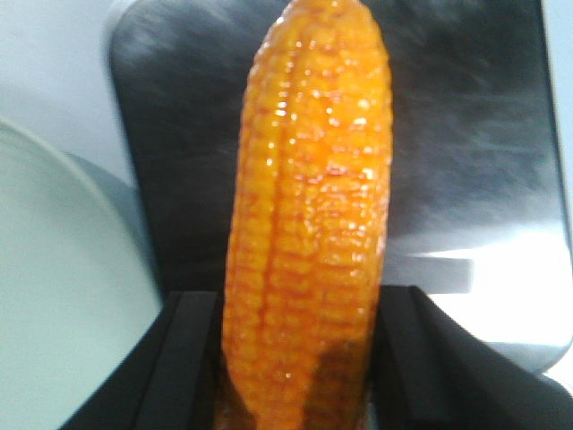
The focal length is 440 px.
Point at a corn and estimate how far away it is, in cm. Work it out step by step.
Location: (311, 210)
Edge pixels: (234, 209), (385, 224)
Span in pixels = √((385 − 234)² + (224 − 209)²) = 152 px
Actual span ≈ 3.4 cm
Distance = focal length × actual span / span in pixels = 440 × 3.4 / 152 = 9.8 cm
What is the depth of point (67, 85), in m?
0.191
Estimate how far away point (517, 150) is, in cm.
13.7
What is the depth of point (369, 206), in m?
0.092
